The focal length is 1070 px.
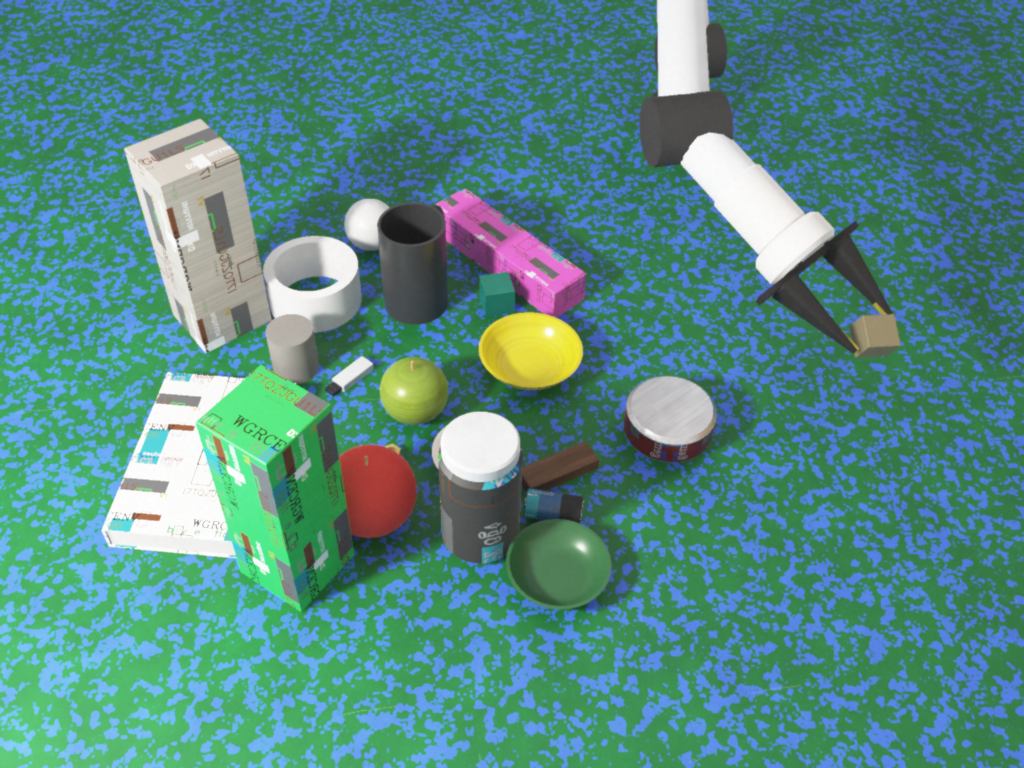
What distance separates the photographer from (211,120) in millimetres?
1356

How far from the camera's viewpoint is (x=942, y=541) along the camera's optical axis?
953 mm

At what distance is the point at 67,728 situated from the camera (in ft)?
2.687

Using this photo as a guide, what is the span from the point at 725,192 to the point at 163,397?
0.556 metres

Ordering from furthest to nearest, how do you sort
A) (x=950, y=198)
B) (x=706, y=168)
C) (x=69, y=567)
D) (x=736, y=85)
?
(x=736, y=85), (x=950, y=198), (x=706, y=168), (x=69, y=567)

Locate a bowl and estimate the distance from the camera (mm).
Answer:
(558,564), 923 mm

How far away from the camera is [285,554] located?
827 mm

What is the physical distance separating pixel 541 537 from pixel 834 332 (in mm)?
316

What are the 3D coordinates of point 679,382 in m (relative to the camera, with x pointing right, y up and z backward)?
(0.161, 0.001, -1.026)

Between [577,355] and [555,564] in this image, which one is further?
[577,355]

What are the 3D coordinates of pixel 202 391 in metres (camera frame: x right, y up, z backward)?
(-0.294, -0.007, -1.017)

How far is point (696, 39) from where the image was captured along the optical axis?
104.7 cm

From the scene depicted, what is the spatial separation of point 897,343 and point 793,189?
402 mm

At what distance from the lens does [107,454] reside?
996 mm

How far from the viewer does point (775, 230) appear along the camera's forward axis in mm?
952

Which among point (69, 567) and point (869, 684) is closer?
point (869, 684)

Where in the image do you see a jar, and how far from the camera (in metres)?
(480, 486), 0.840 metres

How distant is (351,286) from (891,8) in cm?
98.7

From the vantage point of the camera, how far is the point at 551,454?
100.8cm
